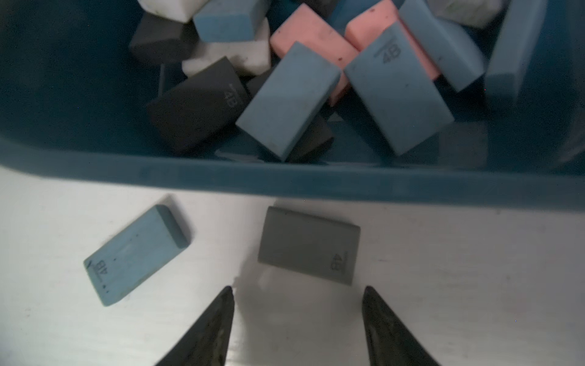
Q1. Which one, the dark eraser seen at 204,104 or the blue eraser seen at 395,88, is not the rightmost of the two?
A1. the dark eraser

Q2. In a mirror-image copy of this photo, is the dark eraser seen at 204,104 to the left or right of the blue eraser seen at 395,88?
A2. right

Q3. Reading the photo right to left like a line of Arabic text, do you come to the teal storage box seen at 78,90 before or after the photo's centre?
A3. after

